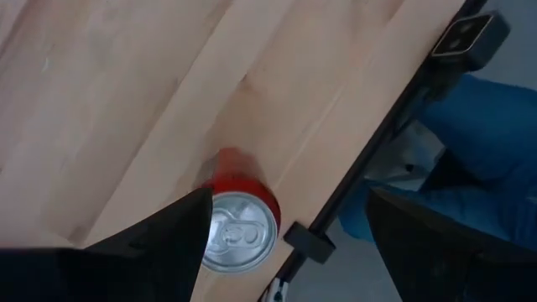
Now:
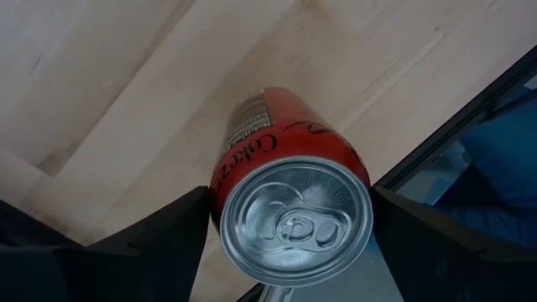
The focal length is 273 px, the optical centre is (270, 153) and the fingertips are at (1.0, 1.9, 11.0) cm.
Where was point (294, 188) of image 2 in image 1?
[228, 211]
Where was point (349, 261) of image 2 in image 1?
[269, 251]
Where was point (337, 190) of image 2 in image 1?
[254, 209]
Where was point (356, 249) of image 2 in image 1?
[271, 243]
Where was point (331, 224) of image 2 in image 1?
[253, 230]
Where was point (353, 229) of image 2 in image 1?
[268, 231]
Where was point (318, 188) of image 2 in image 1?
[243, 209]
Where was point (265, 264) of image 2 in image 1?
[220, 262]
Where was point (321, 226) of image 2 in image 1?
[247, 231]
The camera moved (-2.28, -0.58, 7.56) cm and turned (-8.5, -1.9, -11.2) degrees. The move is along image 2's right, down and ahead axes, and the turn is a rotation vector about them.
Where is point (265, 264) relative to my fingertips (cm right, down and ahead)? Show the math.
In image 1: (220, 262)
Lens distortion: small
With the camera's turn undone = (220, 262) rotated by (8.5, 1.9, 11.2) degrees = (216, 207)
Disparity in y = 207 - 264 = -57 px
Pixels from centre = 207 - 153 = 54 px
Depth = (focal length * move down - pixels from centre * move ahead) / disparity = (273 * (-0.58) - 54 * 7.56) / (-57) = (-158.34 - 408.24) / (-57) = -566.58 / (-57) = 9.9 cm
Right of the camera = (x - centre x) * depth / focal length = (265 - 270) * 9.9 / 273 = -0.2 cm
Down from the camera = (y - centre y) * depth / focal length = (264 - 153) * 9.9 / 273 = 4.0 cm
Offset = (right, down, depth) - fingertips = (-0.2, 4.0, 9.9) - (1.0, 1.9, 11.0) = (-1.2, 2.1, -1.1) cm
Between the fingers? maybe
